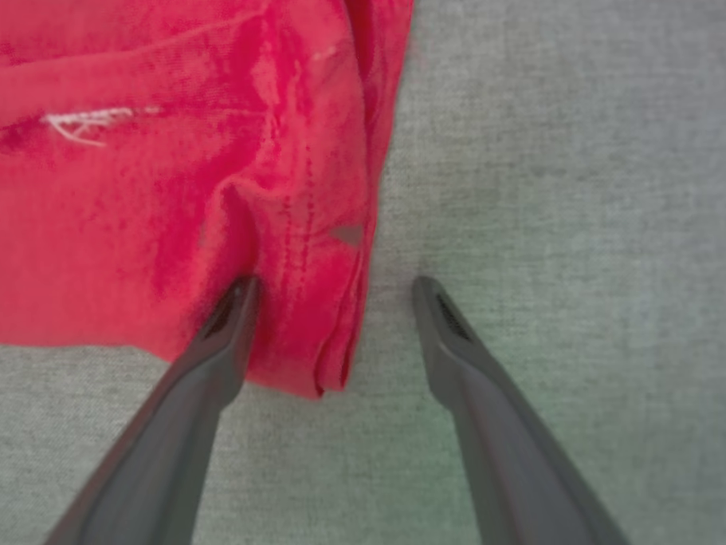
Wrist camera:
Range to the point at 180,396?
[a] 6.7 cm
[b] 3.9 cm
[a] 6.7 cm
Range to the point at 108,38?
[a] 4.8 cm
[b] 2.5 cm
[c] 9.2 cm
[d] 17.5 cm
[c] 9.2 cm
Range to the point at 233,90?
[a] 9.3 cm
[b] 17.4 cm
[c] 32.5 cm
[a] 9.3 cm
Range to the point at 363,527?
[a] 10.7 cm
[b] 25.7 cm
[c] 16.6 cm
[a] 10.7 cm
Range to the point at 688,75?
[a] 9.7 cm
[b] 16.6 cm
[a] 9.7 cm
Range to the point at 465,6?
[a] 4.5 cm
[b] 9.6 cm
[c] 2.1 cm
[b] 9.6 cm
